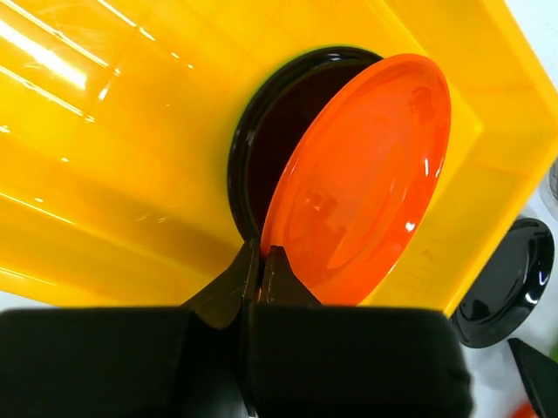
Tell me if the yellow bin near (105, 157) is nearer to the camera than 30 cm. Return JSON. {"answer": true}
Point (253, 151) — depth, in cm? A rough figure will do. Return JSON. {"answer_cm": 20}
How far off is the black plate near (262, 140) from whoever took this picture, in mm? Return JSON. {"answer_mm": 202}
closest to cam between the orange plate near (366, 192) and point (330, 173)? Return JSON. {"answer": "point (330, 173)"}
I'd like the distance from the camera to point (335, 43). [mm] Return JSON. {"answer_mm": 215}
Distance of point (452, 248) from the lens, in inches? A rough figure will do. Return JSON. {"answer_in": 10}
